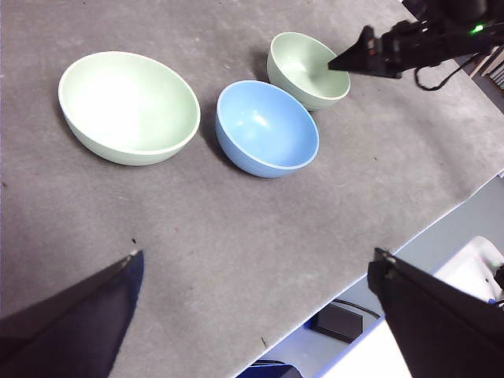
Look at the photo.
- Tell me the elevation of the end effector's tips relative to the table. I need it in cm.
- The drop is 22.6 cm.
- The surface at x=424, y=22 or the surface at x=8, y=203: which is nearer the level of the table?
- It's the surface at x=8, y=203.
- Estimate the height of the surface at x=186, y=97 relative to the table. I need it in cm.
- It's 4.7 cm up.
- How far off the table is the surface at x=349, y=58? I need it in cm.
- It's 9.0 cm up.
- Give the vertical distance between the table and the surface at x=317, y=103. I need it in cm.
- It's 4.3 cm up.
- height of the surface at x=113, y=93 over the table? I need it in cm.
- Its height is 1.9 cm.
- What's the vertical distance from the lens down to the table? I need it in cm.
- It's 34.1 cm up.
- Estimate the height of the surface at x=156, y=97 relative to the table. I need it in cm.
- It's 2.4 cm up.
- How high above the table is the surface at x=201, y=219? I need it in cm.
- Its height is 0.0 cm.
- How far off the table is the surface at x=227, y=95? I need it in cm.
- Its height is 4.8 cm.
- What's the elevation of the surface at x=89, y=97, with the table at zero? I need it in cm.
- Its height is 2.6 cm.
